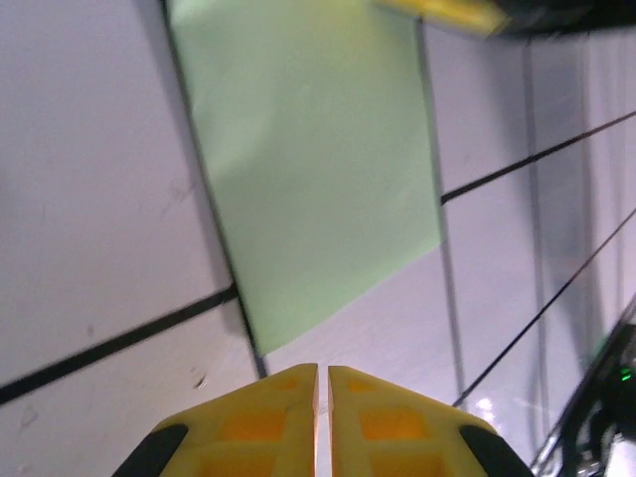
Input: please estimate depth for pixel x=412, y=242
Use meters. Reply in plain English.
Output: Around 0.158 m.
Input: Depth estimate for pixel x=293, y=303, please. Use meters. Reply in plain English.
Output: 0.121 m.
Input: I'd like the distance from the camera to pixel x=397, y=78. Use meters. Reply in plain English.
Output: Roughly 0.145 m from the viewpoint.
